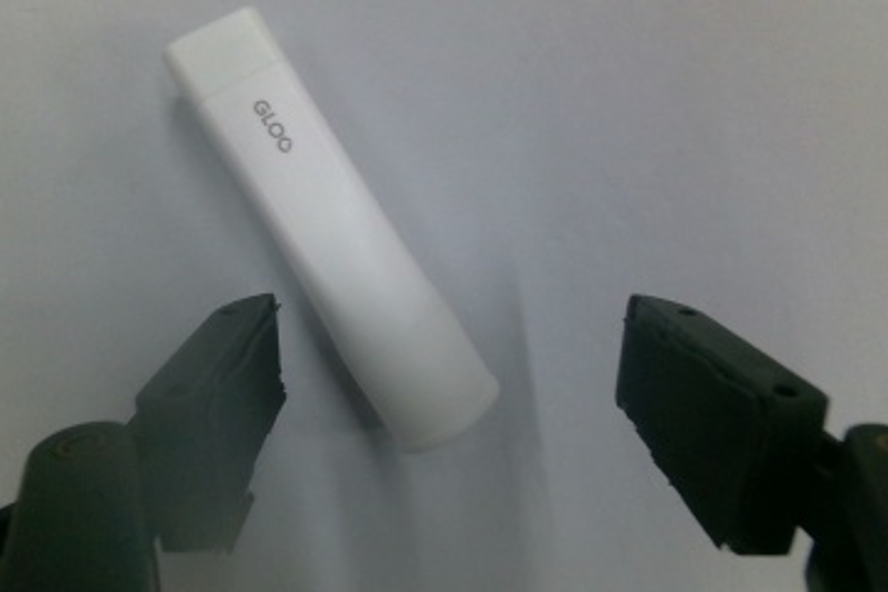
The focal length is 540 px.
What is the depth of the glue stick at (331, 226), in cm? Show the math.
Physical span ≈ 2.0 cm
Endpoints: (286, 256), (373, 200)
Span in pixels = √((373 - 286)² + (256 - 200)²) = 103 px
Depth = focal length · physical span / span in pixels = 540 · 2.0 / 103 = 10.5 cm
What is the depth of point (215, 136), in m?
0.097
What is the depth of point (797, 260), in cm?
15.2
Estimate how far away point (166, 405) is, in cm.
6.1
